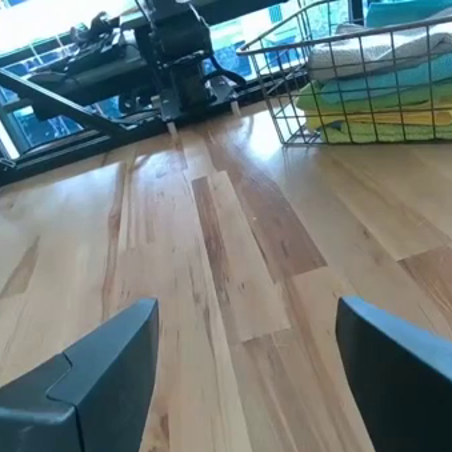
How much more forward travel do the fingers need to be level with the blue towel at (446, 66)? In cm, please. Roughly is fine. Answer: 33 centimetres.
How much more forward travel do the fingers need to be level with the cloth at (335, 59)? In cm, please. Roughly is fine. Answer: 38 centimetres.
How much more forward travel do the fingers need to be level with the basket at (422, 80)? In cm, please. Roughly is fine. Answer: 34 centimetres.
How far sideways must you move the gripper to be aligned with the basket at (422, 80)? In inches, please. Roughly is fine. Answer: Right by 7 inches.
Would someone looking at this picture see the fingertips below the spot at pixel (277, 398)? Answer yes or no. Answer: No.
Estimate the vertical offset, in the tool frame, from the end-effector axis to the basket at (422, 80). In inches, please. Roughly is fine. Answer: Up by 2 inches.
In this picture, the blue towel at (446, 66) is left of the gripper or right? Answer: Right.
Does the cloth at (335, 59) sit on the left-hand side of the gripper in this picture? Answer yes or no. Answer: No.
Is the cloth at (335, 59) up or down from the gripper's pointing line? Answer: Up.
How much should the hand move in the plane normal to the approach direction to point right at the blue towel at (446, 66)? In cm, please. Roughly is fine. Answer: Right by 20 centimetres / up by 7 centimetres.
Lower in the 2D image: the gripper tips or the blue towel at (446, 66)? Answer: The gripper tips.
